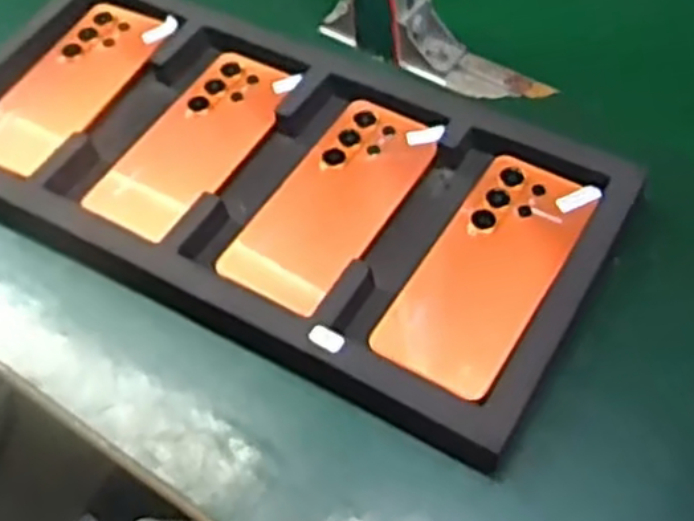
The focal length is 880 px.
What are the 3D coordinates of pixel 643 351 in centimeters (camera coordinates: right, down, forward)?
(18.2, 5.6, 53.3)

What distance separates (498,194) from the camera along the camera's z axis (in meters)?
0.577

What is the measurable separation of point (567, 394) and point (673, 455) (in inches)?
2.67

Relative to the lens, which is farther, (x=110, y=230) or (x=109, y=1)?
(x=109, y=1)

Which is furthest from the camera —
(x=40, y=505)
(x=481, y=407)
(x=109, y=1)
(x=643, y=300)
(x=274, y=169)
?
(x=40, y=505)

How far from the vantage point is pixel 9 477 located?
1.338 metres

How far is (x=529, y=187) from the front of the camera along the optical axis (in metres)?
0.579

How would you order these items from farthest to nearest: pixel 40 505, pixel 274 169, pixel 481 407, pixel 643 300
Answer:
pixel 40 505 > pixel 274 169 > pixel 643 300 > pixel 481 407

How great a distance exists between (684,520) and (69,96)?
520 millimetres

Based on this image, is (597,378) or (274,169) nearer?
(597,378)

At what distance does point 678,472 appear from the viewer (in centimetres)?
48.7

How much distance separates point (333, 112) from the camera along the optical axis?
64.5cm

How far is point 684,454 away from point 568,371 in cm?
7.8

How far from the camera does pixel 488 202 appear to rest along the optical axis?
22.65 inches

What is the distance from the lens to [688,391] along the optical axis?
520 millimetres

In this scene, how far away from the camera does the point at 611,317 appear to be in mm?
535

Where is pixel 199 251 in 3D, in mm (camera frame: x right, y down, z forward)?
(-96, -6, 582)

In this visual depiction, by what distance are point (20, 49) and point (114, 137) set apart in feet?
0.434

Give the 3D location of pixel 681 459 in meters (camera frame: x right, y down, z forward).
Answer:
(0.189, 0.112, 0.490)

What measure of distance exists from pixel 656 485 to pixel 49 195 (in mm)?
429

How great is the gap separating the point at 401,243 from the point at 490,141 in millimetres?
98

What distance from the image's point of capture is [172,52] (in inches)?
26.75

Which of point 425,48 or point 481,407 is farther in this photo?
point 425,48
